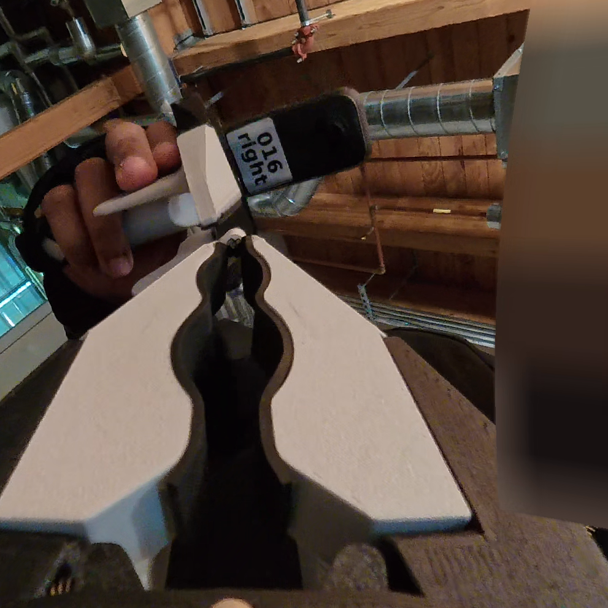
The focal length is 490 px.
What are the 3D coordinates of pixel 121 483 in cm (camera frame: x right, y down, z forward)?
(-2.6, 2.5, 6.6)

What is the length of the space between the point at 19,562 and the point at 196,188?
4.96 inches

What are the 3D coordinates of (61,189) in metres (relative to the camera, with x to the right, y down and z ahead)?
(-0.130, -0.061, 0.247)

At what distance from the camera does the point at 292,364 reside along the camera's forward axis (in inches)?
3.56

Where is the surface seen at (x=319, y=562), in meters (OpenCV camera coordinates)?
(0.002, 0.038, 0.075)

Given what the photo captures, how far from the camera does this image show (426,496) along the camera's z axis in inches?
2.79

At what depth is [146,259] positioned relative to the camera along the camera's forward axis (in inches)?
10.77

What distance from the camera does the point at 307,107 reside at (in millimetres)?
276

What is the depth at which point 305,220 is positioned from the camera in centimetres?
327.9

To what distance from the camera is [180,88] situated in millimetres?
3060

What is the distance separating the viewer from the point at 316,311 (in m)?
0.10

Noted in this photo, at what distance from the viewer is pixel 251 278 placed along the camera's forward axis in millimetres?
124

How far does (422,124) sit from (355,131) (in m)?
1.97

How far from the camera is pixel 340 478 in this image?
0.235ft
